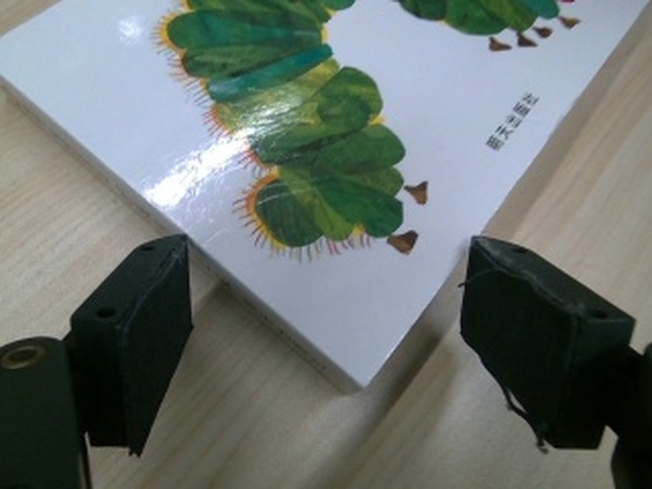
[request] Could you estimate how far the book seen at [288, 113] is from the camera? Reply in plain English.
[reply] Along the camera's viewing axis, the book seen at [288, 113] is 11.0cm out.
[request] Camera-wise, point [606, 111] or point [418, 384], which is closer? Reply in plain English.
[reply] The nearer to the camera, of point [606, 111] and point [418, 384], is point [418, 384].
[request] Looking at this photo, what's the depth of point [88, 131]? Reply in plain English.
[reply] The depth of point [88, 131] is 10.4cm.
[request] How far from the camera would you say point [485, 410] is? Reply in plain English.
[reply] From the look of it, point [485, 410] is 10.4cm from the camera.
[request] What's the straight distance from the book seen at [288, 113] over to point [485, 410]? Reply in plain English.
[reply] The 3D distance between the book seen at [288, 113] and point [485, 410] comes to 8.5cm.
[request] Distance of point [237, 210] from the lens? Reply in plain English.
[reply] The distance from the camera to point [237, 210] is 10.1cm.
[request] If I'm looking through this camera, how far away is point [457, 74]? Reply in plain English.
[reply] From where the picture was taken, point [457, 74] is about 11.3cm away.
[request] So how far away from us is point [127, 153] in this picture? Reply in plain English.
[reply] The scene depth at point [127, 153] is 10.3cm.
